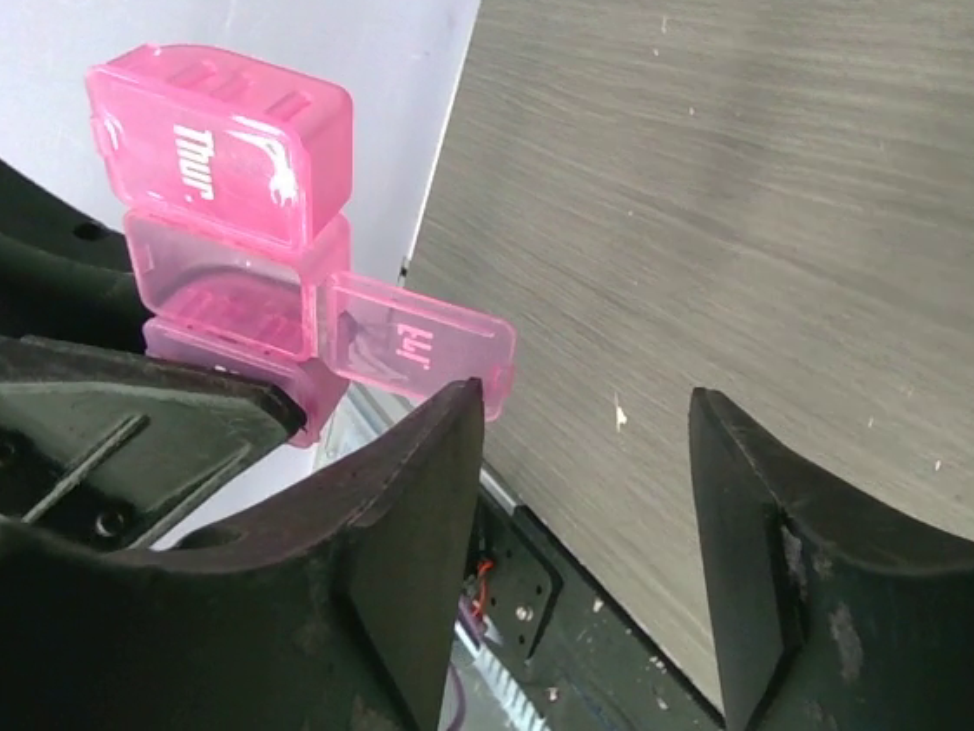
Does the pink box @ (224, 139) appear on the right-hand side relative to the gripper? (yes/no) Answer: No.
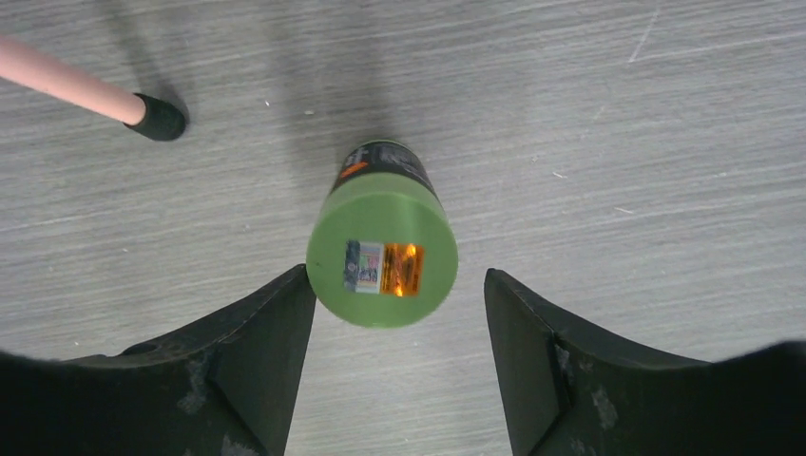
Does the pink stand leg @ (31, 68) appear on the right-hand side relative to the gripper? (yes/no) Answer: No.
